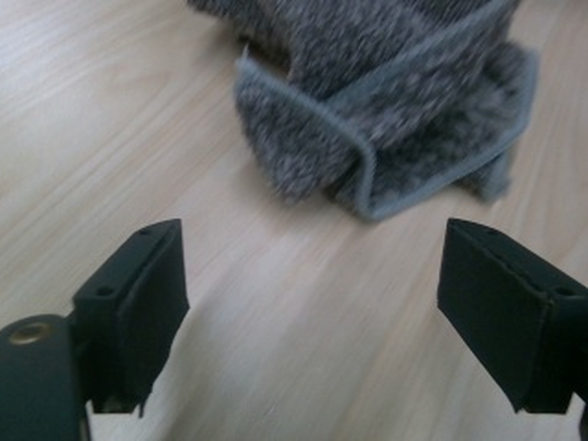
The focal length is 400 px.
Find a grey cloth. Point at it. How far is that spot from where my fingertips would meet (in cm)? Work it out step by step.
Where the fingertips would meet: at (310, 243), depth ~ 11.2 cm
Grey cloth: at (392, 120), depth ~ 12.8 cm
Ahead = object depth - fingertip depth = 12.8 - 11.2 = 1.6 cm
Right of the fingertips ~ 2.8 cm
Down from the fingertips ~ -3.9 cm
Straight-line distance = sqrt(ahead**2 + right**2 + down**2) = sqrt(1.6**2 + 2.8**2 + (-3.9)**2) = 5.1 cm
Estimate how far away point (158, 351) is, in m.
0.078
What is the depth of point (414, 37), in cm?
12.7
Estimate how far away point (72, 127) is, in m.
0.153
